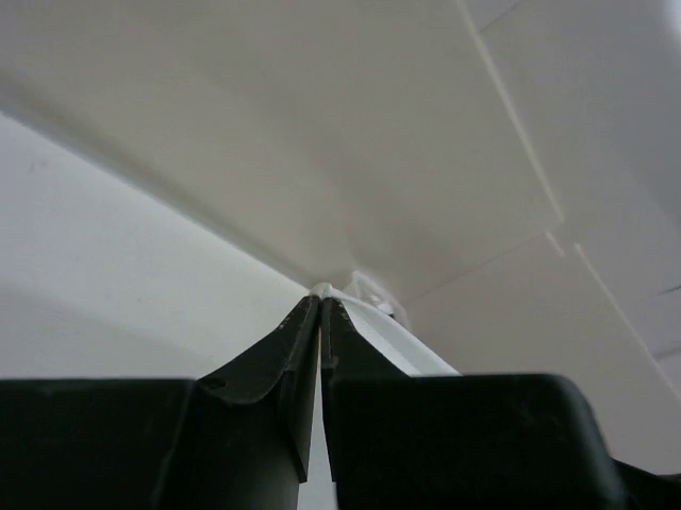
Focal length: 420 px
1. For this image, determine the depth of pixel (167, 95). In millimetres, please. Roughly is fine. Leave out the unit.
574
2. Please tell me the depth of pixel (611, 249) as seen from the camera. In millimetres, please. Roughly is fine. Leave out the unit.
944
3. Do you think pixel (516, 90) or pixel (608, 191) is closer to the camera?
pixel (516, 90)
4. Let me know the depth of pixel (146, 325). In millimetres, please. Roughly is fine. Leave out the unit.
555
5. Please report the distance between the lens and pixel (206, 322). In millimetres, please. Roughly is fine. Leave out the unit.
646
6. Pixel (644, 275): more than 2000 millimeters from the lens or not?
nope
